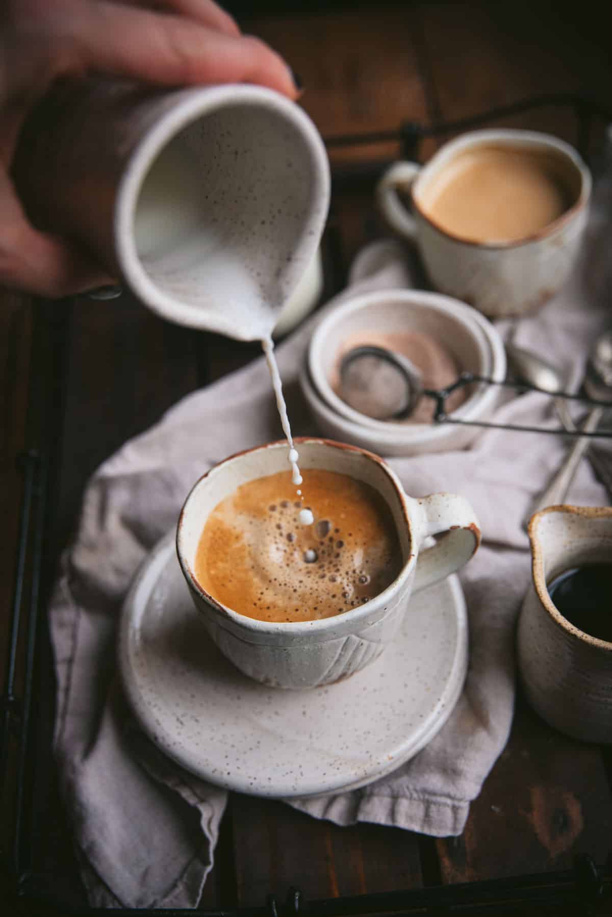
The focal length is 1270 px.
**Which sits in front relative to the camera, the point at x=218, y=431 or the point at x=289, y=727?
1: the point at x=289, y=727
2: the point at x=218, y=431**
1

**depth from camera for the speckled ceramic saucer
1: 45.2 inches
2: 20.6 inches**
2

**Say the depth of the white mug with milky coffee at x=355, y=623.
1: 18.8 inches
2: 11.1 inches
3: 6.6 inches
4: 31.8 inches**
1

**does the point at x=478, y=416 exceed 40 inches in distance from the camera
1: Yes
2: No**
2

**How far from the camera would you say the point at x=314, y=474 is?
1: 35.9 inches
2: 21.6 inches
3: 99.6 inches
4: 59.8 inches**
2

